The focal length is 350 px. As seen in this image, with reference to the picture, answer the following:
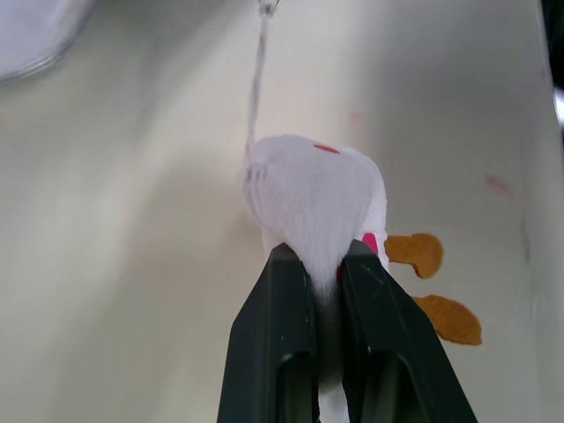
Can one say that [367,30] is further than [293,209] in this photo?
Yes

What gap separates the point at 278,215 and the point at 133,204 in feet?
0.325

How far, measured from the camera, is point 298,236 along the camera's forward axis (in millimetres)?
77

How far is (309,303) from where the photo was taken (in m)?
0.064

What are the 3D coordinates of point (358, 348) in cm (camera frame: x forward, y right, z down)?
(6.1, 1.3, 2.4)

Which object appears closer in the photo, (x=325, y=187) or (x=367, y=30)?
(x=325, y=187)

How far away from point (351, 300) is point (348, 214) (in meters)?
0.025

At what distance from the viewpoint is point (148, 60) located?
0.184 metres

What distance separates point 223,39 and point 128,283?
13.7 centimetres

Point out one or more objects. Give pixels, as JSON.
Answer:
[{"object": "thin clear thread", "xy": [257, 79]}]

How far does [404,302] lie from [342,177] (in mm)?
39

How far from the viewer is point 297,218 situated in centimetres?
8.1

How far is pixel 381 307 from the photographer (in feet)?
0.209

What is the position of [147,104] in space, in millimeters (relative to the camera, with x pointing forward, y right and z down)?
(176, -70, -55)

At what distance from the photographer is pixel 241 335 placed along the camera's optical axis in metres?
0.062

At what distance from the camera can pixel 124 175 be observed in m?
0.161

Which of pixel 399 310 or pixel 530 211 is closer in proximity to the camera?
pixel 399 310

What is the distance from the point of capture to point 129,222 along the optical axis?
15.4 cm
